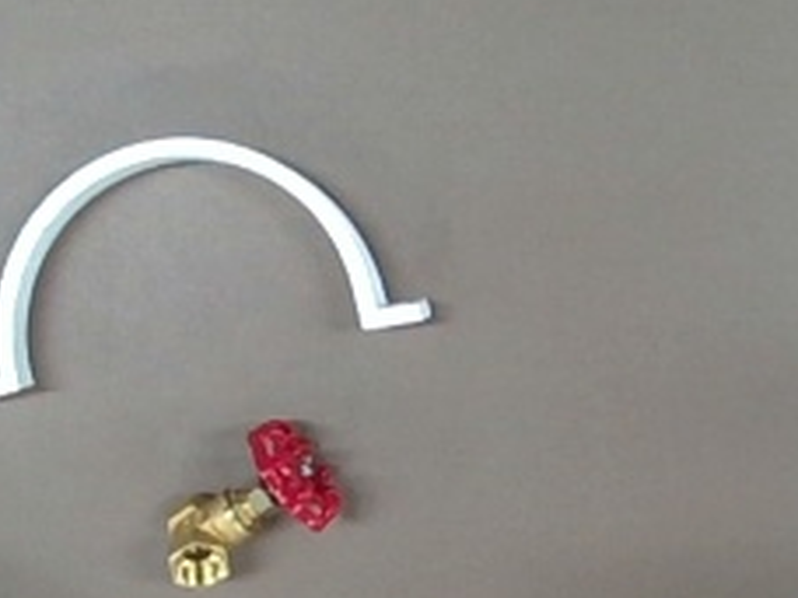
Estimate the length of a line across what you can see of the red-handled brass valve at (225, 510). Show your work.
Physical span ≈ 7.3 cm
Endpoints: (169, 540), (321, 461)
Apparent span = √((321 - 169)² + (540 - 461)²) = 171 px
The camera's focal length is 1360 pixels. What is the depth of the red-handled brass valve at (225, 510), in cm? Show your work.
Distance from the camera = focal length · physical span / apparent span = 1360 · 7.3 / 171 = 58.1 cm
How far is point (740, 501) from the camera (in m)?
0.589
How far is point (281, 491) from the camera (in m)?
0.550
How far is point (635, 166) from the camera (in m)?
0.568
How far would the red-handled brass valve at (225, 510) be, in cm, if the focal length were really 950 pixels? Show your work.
Distance from the camera = focal length · physical span / apparent span = 950 · 7.3 / 171 = 40.6 cm
